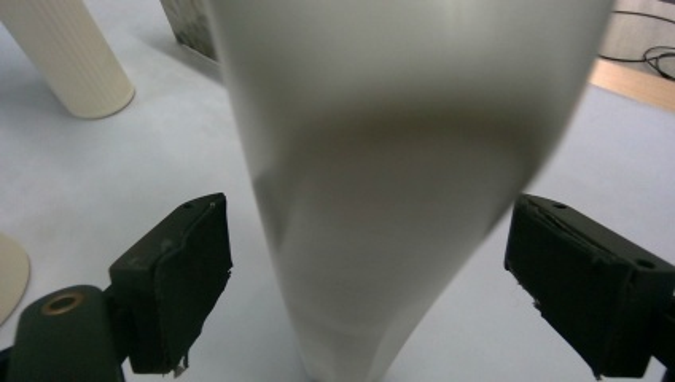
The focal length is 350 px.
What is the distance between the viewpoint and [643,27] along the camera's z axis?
1558 mm

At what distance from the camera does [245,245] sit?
0.223 metres

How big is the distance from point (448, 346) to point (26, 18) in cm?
32.9

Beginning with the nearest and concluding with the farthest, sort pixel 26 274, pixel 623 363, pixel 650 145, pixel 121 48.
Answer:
pixel 623 363 → pixel 26 274 → pixel 650 145 → pixel 121 48

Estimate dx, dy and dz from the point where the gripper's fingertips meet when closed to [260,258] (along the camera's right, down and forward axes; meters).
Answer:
(-0.057, 0.036, 0.106)

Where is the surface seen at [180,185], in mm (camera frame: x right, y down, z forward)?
(-114, -4, 252)

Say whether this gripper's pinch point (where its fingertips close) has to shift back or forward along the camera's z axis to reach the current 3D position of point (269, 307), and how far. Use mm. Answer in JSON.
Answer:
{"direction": "forward", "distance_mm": 88}

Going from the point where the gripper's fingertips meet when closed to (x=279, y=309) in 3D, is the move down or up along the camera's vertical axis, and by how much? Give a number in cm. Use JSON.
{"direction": "down", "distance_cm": 6.2}

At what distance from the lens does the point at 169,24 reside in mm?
380

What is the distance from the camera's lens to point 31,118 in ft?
0.962

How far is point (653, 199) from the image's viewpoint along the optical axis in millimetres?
244

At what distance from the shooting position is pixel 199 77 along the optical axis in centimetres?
32.5

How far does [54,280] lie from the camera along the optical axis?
21.0cm

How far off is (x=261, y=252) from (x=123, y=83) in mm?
203

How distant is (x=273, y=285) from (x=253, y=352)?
3.8 centimetres

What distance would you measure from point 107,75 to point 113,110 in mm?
30

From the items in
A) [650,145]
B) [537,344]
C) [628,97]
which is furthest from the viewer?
[628,97]

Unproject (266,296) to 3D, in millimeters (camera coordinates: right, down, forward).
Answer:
(-41, 63, 204)

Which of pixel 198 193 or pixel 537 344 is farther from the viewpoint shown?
pixel 198 193

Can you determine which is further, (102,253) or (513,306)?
(102,253)

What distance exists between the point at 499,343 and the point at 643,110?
25.6 cm

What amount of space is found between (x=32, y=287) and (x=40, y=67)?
0.160m

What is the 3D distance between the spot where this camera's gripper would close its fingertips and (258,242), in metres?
0.130

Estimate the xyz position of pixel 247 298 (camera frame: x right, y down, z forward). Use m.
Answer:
(-0.053, 0.064, 0.203)

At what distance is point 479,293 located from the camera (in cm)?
20.5

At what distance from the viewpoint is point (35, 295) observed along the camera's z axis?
20.4 cm

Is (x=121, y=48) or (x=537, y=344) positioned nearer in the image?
(x=537, y=344)
